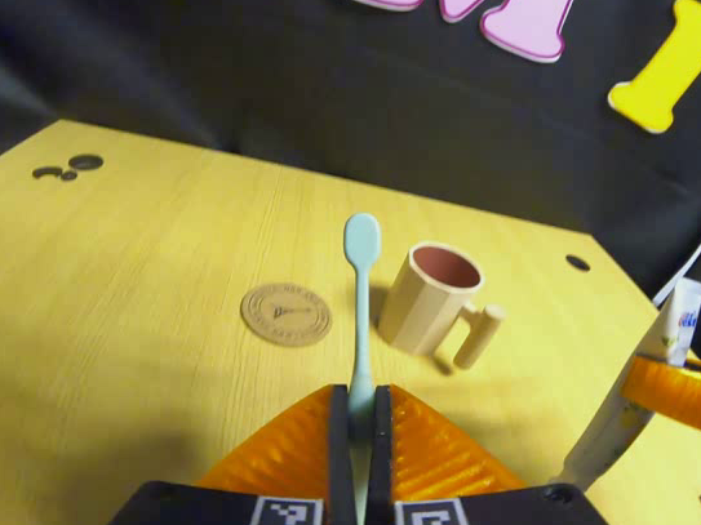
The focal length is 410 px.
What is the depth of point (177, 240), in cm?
44.6
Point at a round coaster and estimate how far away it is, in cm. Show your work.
Position in the image: (285, 314)
Opposite edges: (240, 315), (331, 315)
Span in pixels = 331 - 240 = 91 px
Real span ~ 9.1 cm
Depth = focal length * real span / span in pixels = 410 * 9.1 / 91 = 41.0 cm
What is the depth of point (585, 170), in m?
0.701
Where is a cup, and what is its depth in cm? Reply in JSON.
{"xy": [430, 294], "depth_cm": 34.7}
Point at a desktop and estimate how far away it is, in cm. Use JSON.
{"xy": [57, 317], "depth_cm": 28.2}
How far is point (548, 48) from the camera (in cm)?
55.2
